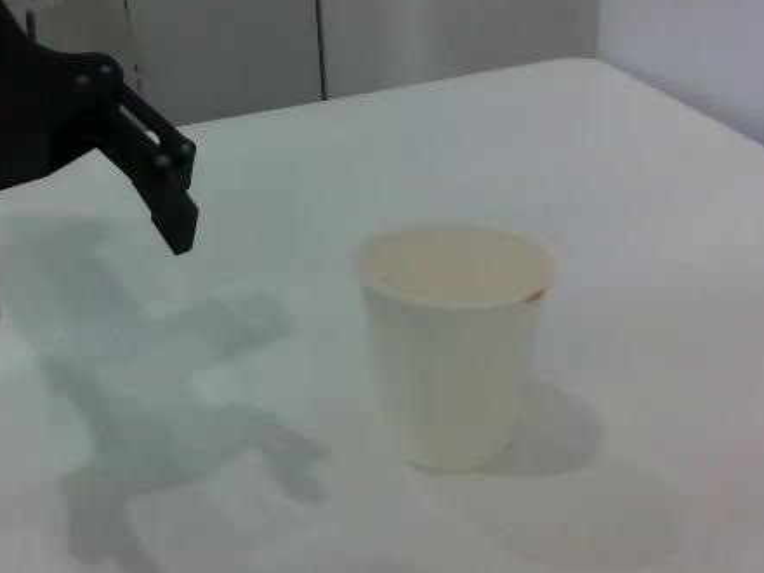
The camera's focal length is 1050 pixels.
the cup aperture needed (millimetres) = 61
est. length of the cup (millimetres) = 101
viewer distance to the cup (millimetres) = 385
